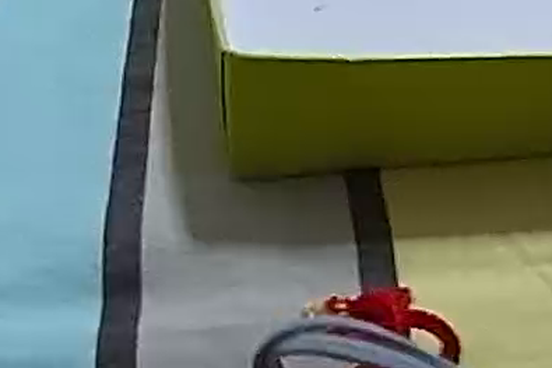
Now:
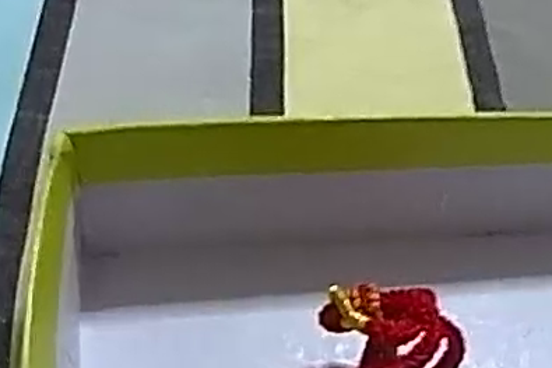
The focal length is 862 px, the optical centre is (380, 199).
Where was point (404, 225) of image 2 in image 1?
out of view
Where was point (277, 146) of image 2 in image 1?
out of view
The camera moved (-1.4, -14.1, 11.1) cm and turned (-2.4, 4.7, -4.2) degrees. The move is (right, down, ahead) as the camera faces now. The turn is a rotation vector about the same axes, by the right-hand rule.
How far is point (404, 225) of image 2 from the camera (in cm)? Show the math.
Same point in image 1: out of view, so can't triangulate
Depth: about 16.4 cm
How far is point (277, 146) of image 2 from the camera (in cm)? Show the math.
Same point in image 1: out of view, so can't triangulate
Depth: about 14.5 cm
